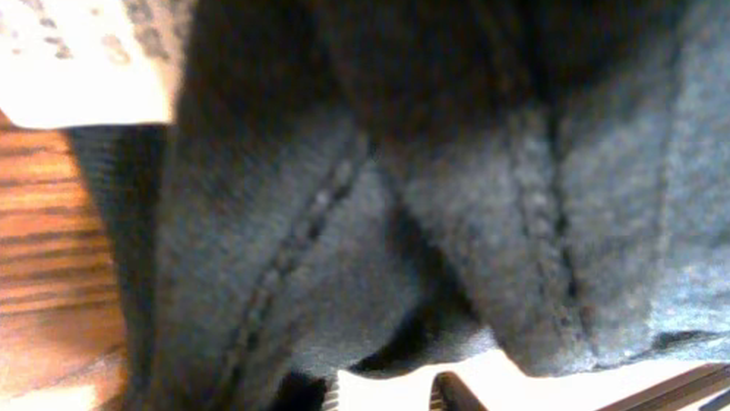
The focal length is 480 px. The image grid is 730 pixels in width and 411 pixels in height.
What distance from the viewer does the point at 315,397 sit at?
7.7cm

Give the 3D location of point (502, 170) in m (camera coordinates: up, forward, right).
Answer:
(0.005, 0.061, 0.018)

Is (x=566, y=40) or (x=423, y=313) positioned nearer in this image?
(x=566, y=40)

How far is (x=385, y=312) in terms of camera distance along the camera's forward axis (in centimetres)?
8.2

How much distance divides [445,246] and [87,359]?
5.3cm

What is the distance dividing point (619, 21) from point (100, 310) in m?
0.07

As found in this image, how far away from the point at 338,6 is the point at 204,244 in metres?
0.03

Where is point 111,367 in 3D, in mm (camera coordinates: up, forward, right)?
(-24, 70, -37)

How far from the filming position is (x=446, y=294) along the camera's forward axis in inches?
3.23

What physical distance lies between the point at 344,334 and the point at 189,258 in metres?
0.03

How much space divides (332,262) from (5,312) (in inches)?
1.53

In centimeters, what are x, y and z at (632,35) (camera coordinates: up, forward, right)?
(2.0, 5.4, 3.1)

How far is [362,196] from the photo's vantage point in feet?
0.21

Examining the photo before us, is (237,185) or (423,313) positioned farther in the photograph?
(423,313)

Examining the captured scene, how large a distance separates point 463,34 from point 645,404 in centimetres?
34.7

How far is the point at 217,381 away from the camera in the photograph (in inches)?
2.62

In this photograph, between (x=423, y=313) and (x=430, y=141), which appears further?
(x=423, y=313)

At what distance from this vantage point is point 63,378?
6.7 centimetres

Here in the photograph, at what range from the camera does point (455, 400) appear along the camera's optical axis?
0.246ft

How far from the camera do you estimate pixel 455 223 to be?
0.217 feet

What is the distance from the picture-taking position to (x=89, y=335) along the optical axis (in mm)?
63
